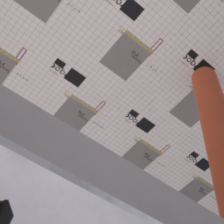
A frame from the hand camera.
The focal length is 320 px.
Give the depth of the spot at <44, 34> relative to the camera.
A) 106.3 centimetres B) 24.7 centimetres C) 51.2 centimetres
A
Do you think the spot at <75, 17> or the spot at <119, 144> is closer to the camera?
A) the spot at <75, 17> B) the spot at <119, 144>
A
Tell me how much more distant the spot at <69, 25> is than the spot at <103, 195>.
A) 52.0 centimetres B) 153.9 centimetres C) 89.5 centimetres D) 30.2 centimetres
C
